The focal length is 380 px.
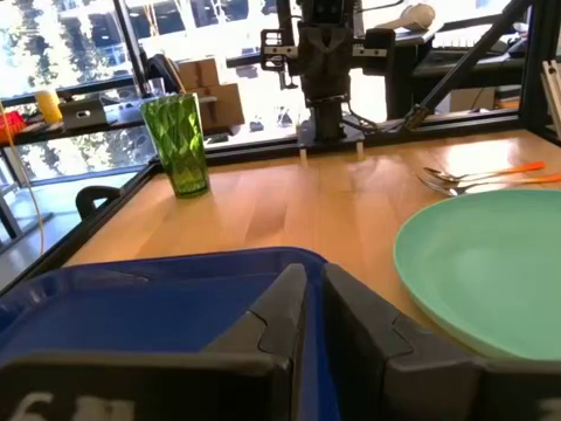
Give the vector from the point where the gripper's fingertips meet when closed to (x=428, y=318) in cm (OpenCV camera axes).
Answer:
(11.1, 6.8, 19.9)

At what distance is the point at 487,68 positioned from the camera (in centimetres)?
95.8

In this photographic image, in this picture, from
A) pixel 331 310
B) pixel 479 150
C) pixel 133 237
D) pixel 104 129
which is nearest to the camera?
pixel 331 310

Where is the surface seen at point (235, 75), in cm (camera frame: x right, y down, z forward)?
(-35.0, -104.4, 293.4)

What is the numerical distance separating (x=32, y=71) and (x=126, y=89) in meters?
0.821

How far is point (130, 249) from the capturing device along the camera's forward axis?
0.500 metres

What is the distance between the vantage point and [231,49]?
10.143 feet

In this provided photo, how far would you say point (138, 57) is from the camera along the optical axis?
116.98 inches

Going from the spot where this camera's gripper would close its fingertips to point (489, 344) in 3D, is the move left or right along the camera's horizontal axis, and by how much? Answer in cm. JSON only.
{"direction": "right", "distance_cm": 12.6}

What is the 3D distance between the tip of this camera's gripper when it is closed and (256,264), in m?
0.303

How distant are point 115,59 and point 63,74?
0.480 m

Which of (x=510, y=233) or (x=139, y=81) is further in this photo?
(x=139, y=81)

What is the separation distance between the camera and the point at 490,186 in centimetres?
50.7

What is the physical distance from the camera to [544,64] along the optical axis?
25.49 inches

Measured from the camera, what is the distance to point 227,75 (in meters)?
2.792

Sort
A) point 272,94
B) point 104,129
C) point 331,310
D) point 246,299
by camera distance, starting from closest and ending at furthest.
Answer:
1. point 331,310
2. point 246,299
3. point 104,129
4. point 272,94

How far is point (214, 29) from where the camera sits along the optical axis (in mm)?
3046

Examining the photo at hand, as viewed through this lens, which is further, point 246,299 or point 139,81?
point 139,81

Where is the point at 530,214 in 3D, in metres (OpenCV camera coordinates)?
(0.275, 0.005, 0.417)

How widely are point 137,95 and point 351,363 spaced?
3.569 metres

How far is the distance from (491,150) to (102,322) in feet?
2.030

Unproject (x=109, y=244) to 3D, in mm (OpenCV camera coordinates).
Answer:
(-238, 48, 521)

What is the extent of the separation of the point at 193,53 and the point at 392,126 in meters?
2.772

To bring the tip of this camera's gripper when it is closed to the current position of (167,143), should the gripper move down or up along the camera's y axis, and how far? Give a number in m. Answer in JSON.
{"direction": "up", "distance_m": 0.126}

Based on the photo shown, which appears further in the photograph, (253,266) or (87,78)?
(87,78)

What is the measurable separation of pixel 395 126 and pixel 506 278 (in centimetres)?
46.9

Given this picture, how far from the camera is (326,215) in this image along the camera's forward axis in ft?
1.653
